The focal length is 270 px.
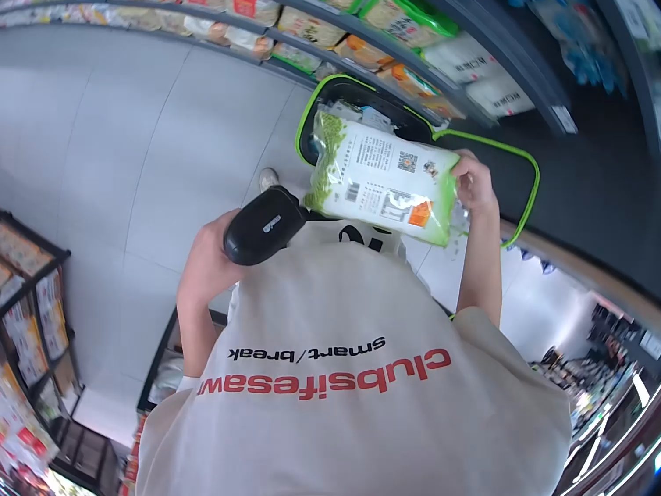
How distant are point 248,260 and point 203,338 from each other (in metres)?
0.131

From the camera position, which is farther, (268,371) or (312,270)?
(312,270)

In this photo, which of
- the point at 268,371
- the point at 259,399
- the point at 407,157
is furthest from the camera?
the point at 407,157

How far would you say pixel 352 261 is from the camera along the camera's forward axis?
14.65 inches

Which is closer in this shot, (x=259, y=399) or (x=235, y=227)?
(x=259, y=399)

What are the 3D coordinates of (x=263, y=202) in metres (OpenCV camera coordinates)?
(-0.076, -0.051, 0.295)

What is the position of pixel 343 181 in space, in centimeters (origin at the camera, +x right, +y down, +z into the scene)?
(1.7, -8.5, 33.6)

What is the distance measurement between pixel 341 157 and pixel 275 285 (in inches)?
7.36

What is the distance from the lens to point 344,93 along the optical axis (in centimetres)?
99.7

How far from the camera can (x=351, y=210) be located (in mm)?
350

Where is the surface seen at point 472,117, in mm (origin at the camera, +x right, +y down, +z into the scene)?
(506, -450, 760)

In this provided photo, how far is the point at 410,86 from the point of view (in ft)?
2.521

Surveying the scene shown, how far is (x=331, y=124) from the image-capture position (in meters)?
0.330

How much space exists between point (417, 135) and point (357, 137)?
0.890 metres

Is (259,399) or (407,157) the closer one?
(259,399)

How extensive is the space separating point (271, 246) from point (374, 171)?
0.158m

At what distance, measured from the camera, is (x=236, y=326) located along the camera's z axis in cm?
28.8

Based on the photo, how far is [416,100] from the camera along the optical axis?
2.912 feet

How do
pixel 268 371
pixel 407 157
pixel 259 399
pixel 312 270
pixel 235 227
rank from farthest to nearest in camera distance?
pixel 312 270, pixel 407 157, pixel 235 227, pixel 268 371, pixel 259 399

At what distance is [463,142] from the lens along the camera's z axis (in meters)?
1.020

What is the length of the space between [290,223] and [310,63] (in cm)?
103.6

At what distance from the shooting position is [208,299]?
0.981ft

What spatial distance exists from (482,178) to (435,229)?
4.16 inches
